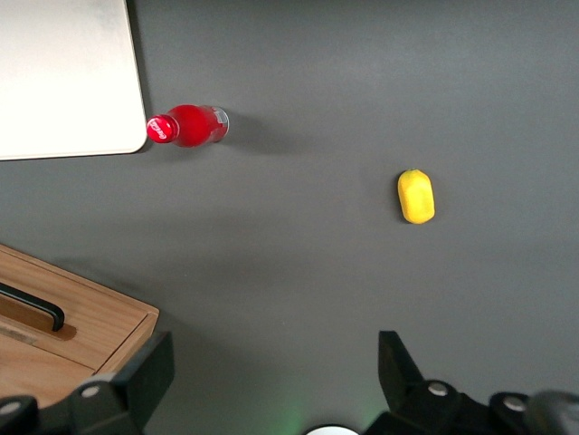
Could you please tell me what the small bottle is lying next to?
The bottle is lying next to the corner of a pale, flat panel.
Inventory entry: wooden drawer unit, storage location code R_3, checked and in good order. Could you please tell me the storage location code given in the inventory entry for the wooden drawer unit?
The storage location code is R_3.
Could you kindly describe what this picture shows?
The picture shows a grey surface with a red bottle, a small yellow object, a pale flat panel, part of a wooden drawer unit with a handle, and black gripper parts along the bottom edge.
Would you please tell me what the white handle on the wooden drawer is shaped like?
The handle on the wooden drawer is actually black rather than white, and it is a curved bar.
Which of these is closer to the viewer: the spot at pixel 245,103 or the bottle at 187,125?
the bottle at 187,125
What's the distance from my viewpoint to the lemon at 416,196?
49.0 centimetres
